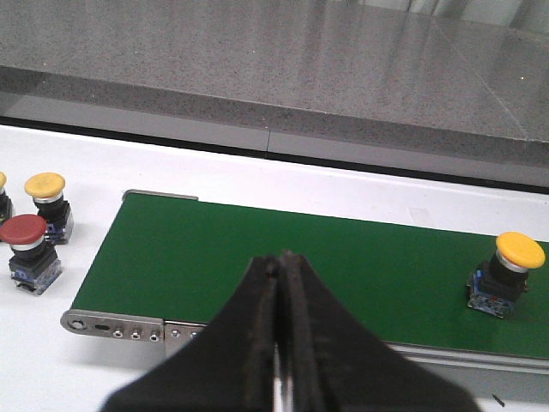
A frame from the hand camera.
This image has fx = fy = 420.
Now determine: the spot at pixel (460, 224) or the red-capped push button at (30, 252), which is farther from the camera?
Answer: the spot at pixel (460, 224)
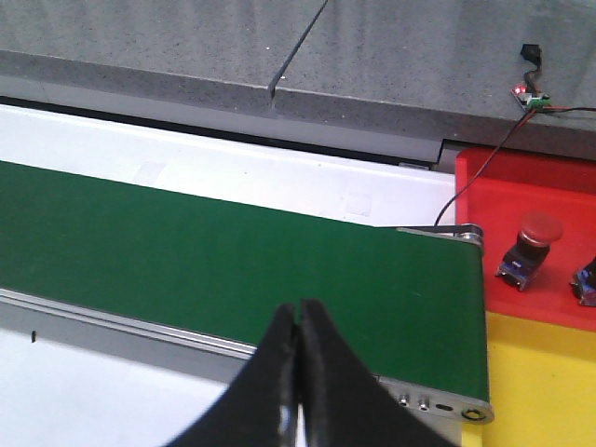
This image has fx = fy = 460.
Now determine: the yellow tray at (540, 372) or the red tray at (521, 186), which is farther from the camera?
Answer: the red tray
